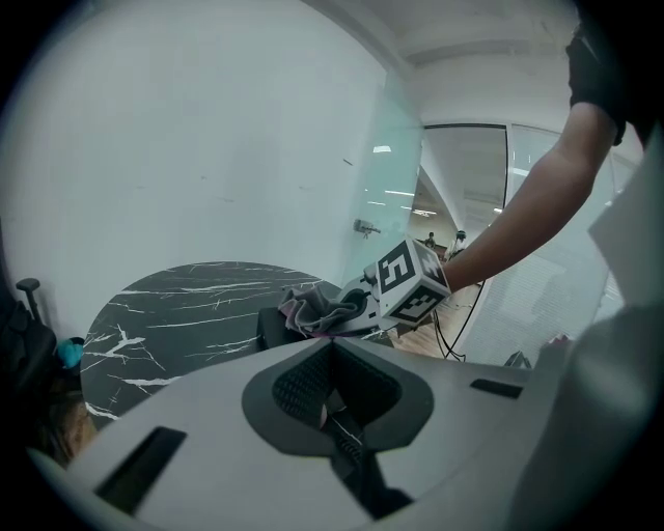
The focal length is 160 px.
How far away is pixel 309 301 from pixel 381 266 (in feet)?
0.423

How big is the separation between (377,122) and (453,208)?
3.196 m

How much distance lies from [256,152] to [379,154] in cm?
92.3

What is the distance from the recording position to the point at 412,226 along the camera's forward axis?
3798mm

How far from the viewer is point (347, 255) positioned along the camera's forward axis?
117.3cm

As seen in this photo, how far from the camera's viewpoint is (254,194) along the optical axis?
26.37 inches

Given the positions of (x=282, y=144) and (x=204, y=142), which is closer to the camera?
(x=204, y=142)

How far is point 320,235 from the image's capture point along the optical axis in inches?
38.42

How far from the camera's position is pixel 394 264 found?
177 mm

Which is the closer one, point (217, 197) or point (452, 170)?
point (217, 197)

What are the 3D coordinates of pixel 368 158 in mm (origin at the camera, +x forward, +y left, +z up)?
(1016, -275, 784)

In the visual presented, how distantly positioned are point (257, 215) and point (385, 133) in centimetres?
119.8

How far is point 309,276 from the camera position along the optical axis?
2.415ft

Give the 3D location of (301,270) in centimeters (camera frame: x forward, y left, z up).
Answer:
(95.9, 18.7, -3.9)

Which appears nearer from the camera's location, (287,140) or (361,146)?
(287,140)

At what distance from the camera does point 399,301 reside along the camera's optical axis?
0.493 feet

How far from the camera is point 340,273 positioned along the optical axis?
1184 millimetres

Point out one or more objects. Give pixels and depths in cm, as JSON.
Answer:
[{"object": "phone", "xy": [272, 327], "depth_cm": 23.0}, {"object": "cloth", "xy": [315, 309], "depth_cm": 25.6}]
